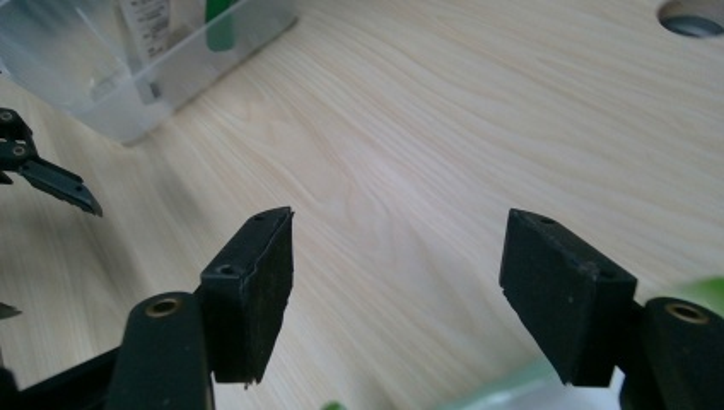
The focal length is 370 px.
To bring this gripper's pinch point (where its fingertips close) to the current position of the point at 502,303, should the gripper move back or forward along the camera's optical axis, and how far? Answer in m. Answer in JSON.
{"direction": "forward", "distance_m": 0.085}

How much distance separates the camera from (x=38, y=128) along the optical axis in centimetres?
38.5

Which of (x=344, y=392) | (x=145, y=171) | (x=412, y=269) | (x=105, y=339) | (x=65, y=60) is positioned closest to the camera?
(x=344, y=392)

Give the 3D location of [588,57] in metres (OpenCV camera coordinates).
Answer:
(0.163, -0.106, 0.264)

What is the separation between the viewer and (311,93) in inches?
12.39

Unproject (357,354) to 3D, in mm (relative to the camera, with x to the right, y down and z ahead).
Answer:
(-2, 81, 202)

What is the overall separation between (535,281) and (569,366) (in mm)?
19

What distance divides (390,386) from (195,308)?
0.507 feet

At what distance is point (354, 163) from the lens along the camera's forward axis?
267 millimetres

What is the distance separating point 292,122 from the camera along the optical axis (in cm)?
30.2

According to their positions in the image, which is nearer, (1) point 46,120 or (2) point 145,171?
(2) point 145,171

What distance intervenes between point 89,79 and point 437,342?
42.8 cm

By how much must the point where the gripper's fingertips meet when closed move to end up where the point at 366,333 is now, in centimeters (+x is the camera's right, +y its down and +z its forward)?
(-0.6, 6.5, 9.4)

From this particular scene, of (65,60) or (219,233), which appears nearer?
(219,233)

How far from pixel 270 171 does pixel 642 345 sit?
253 mm

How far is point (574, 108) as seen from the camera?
9.68 inches

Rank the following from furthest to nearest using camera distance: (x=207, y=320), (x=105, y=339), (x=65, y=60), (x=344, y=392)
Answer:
(x=65, y=60)
(x=105, y=339)
(x=344, y=392)
(x=207, y=320)

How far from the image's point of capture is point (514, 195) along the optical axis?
22.6 centimetres

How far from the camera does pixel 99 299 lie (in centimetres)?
26.1

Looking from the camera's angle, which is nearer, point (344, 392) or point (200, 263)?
point (344, 392)

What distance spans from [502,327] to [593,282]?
0.139 meters

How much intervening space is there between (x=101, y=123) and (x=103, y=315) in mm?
156

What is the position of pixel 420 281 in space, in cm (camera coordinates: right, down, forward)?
(3.4, 4.4, 21.4)

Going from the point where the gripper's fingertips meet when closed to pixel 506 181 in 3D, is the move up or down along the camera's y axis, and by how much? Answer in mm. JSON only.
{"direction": "up", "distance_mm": 21}

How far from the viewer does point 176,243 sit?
27.0cm

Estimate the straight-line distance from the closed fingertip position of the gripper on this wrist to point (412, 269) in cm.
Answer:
11.2

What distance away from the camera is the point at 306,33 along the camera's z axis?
358mm
